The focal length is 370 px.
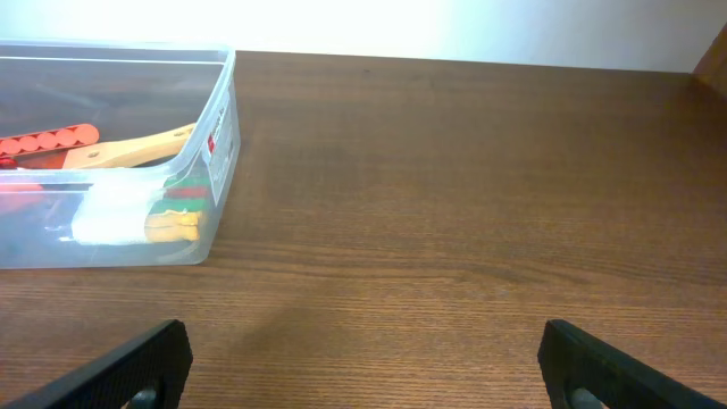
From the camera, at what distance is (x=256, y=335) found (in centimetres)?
23.6

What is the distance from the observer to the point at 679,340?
25.2 centimetres

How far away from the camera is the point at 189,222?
0.248 m

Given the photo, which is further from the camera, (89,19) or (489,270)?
(89,19)

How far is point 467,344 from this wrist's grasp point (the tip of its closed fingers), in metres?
0.172

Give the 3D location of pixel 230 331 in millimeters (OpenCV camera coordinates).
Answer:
(-84, 83, 237)

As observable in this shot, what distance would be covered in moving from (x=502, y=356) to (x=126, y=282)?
26.2 centimetres

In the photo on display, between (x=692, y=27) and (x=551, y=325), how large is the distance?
2.375ft

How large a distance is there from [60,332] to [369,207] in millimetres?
234

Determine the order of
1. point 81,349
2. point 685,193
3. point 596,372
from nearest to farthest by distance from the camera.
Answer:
point 596,372
point 81,349
point 685,193

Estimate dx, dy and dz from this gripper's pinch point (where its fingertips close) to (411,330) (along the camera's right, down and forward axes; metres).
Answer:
(0.035, 0.050, 0.151)

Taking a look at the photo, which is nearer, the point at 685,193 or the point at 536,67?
the point at 685,193

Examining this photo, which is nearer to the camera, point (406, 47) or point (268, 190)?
point (268, 190)

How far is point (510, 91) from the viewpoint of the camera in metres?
0.520

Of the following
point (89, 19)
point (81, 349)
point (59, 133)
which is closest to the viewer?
point (81, 349)

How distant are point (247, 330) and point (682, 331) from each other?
11.81 inches

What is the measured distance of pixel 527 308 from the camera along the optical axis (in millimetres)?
263

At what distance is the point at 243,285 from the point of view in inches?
10.34

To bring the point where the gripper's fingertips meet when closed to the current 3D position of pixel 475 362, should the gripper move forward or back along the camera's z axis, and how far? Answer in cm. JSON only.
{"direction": "forward", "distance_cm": 13.7}

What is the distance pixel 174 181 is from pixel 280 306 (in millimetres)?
107

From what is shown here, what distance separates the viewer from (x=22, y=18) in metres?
0.537

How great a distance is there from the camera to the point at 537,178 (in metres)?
0.375

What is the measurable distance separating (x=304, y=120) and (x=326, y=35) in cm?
20.6

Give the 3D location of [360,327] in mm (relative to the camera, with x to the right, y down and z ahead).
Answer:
(0, 83, 245)

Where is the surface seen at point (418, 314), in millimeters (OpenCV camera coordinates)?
(40, 77, 254)

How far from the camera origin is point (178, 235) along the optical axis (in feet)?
0.828

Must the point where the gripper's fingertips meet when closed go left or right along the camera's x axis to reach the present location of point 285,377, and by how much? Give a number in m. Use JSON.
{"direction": "left", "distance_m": 0.044}
